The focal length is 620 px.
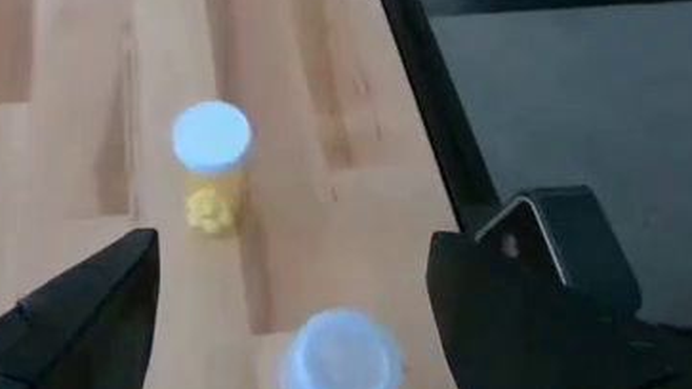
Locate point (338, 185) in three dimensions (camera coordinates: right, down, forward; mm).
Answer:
(-4, -4, 279)

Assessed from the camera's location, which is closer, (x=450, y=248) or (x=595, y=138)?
(x=450, y=248)

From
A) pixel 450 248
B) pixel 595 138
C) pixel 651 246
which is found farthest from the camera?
pixel 595 138

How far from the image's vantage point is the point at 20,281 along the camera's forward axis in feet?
0.755

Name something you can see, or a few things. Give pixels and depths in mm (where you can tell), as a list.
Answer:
- clear bottle [340, 374]
- white cap [214, 163]: 202 mm

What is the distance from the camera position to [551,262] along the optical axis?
0.217 meters

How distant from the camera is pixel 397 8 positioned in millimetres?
338

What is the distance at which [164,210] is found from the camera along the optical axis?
25.7cm

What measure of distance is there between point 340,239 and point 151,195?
3.27 inches

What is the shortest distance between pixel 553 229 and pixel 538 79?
1.368 meters

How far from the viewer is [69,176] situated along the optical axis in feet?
0.835

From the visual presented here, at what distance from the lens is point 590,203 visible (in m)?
0.228

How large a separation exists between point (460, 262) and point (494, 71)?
146.6 cm

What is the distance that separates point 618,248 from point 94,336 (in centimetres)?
19.3

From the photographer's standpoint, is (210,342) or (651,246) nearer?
(210,342)

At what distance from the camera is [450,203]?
28.7cm

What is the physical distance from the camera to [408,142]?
0.297 metres

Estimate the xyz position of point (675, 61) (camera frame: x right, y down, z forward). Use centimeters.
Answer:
(79.2, -32.6, 161.3)
